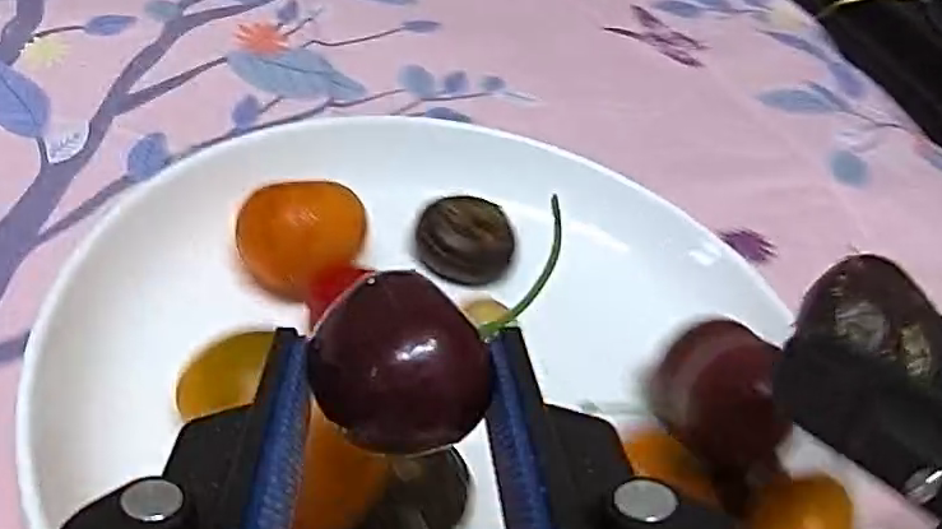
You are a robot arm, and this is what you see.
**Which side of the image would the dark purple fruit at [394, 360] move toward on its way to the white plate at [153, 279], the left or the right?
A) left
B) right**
A

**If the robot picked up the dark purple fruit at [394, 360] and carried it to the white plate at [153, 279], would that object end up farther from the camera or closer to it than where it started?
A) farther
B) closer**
A

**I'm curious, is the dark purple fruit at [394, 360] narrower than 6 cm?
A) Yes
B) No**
A

